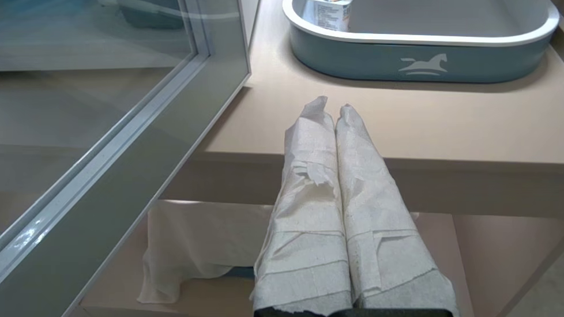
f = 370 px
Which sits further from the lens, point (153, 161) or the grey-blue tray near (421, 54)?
The grey-blue tray near (421, 54)
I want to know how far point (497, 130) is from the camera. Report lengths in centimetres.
39.3cm
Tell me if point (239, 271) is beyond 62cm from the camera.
Yes
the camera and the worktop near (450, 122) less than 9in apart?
No
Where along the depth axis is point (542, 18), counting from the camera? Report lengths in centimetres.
45.9cm
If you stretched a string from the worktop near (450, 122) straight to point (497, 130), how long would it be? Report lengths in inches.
1.9in
